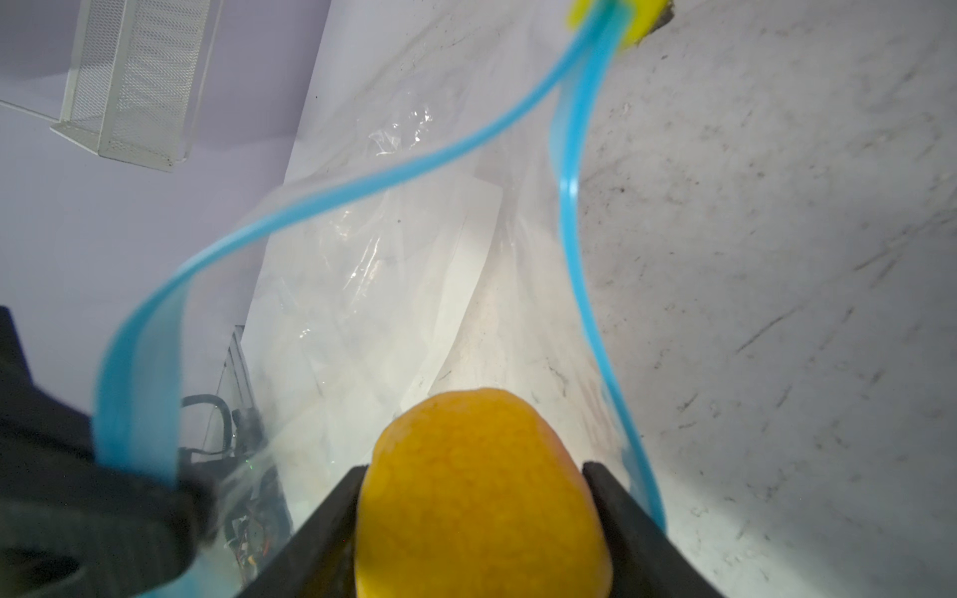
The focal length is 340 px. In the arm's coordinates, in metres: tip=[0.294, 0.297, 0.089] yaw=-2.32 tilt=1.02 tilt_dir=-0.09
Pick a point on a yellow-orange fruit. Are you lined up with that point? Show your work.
Yellow-orange fruit: pixel (476, 492)
Spot straight below the gripper: (586, 448)
Offset right in the image ≈ 0.022 m, ignoring height (the point only appears left of the landing spot because of the viewpoint)
Offset up in the image ≈ 0.004 m
Image right, in the arm's axes = (cos(yaw), sin(yaw)) = (cos(-2.32), sin(-2.32)) = (-0.681, -0.732)
Image up, in the arm's axes = (-sin(yaw), cos(yaw)) = (0.732, -0.681)
Move = offset right × image right + offset up × image up = 0.022 × (-0.681, -0.732) + 0.004 × (0.732, -0.681) = (-0.012, -0.019) m
Target = tip + move = (0.294, 0.297) + (-0.012, -0.019) = (0.282, 0.278) m
Distance to move = √((-0.012)² + (-0.019)²) = 0.022 m
Lined up (within 0.02 m)? 0.022 ≥ 0.02, so no
